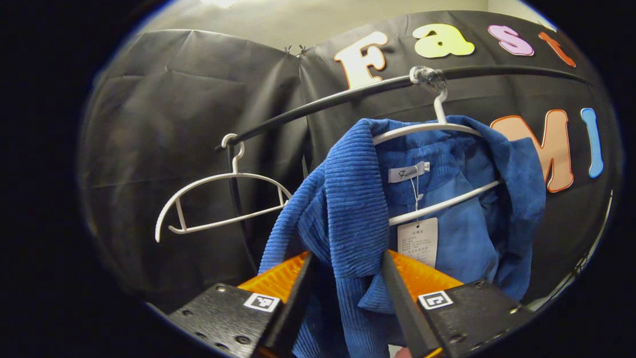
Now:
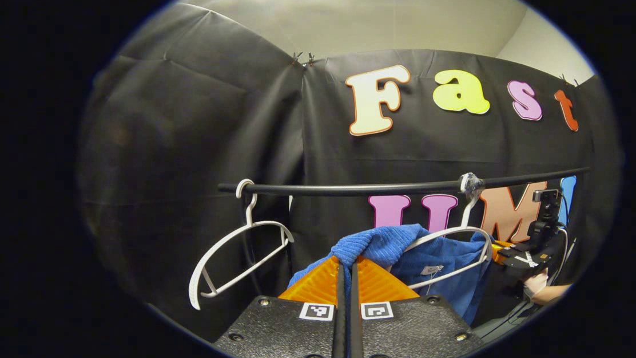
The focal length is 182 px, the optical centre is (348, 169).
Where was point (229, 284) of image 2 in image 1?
[208, 226]
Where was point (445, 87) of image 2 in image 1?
[425, 40]
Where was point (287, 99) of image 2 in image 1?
[285, 85]
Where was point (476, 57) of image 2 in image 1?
[448, 12]
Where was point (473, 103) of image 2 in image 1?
[456, 47]
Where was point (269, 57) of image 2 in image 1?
[261, 54]
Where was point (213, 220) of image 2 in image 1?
[222, 192]
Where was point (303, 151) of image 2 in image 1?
[308, 125]
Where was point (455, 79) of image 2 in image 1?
[433, 31]
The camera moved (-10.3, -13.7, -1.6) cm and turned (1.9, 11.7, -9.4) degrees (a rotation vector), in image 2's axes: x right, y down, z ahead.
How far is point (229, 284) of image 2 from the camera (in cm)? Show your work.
In image 1: (208, 226)
Lens distortion: too large to triangulate
Depth by eye ~ 18.4 cm
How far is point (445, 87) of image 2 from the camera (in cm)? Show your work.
In image 1: (425, 40)
Lens distortion: too large to triangulate
Depth by eye ~ 56.9 cm
